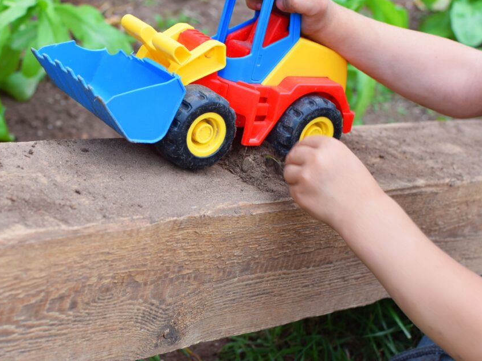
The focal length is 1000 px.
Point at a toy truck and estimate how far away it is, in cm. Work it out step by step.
Pixel: (211, 80)
Edges: (60, 86), (346, 75)
Size in the image = √((346 − 60)² + (86 − 75)²) = 286 px
Actual size ≈ 24.4 cm
Distance from the camera = focal length × actual size ÷ size in the image = 1000 × 24.4 ÷ 286 = 85.3 cm
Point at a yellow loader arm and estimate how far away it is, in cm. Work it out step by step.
Pixel: (177, 50)
Edges: (120, 21), (222, 68)
Size in the image = √((222 − 120)² + (68 − 21)²) = 112 px
Actual size ≈ 9.4 cm
Distance from the camera = focal length × actual size ÷ size in the image = 1000 × 9.4 ÷ 112 = 83.9 cm
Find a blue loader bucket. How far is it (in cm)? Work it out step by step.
Pixel: (116, 88)
Edges: (32, 50), (174, 115)
Size in the image = √((174 − 32)² + (115 − 50)²) = 156 px
Actual size ≈ 12.8 cm
Distance from the camera = focal length × actual size ÷ size in the image = 1000 × 12.8 ÷ 156 = 82.1 cm
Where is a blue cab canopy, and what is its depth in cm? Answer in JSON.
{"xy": [257, 53], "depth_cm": 85.4}
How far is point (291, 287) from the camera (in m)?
0.906
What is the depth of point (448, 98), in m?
0.953
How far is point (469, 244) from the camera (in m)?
1.016
